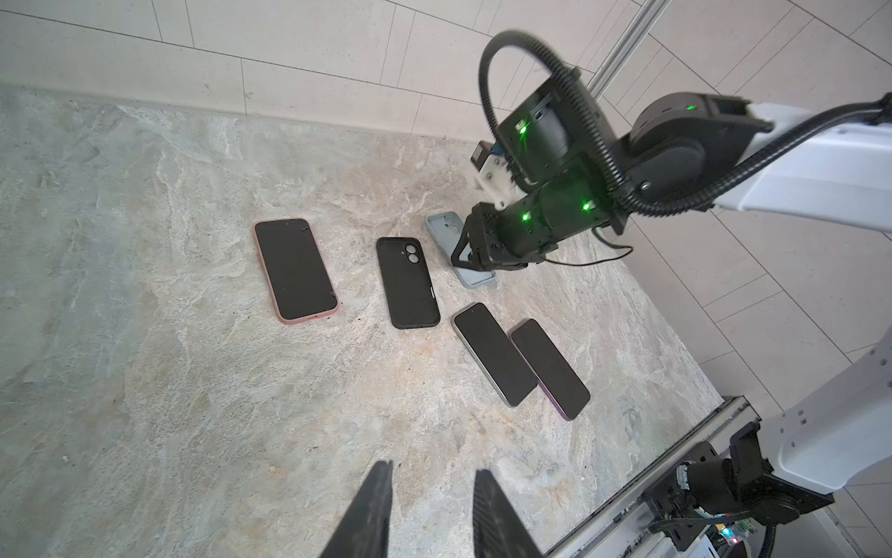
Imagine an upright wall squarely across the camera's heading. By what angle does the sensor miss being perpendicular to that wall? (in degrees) 44
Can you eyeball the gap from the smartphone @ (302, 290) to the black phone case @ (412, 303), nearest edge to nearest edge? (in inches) 2.9
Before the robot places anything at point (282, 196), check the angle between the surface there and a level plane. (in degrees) 0
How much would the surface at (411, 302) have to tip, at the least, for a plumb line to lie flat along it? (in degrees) 90
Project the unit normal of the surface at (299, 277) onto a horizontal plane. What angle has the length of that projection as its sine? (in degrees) 0
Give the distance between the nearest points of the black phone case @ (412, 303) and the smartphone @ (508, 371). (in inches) 0.9
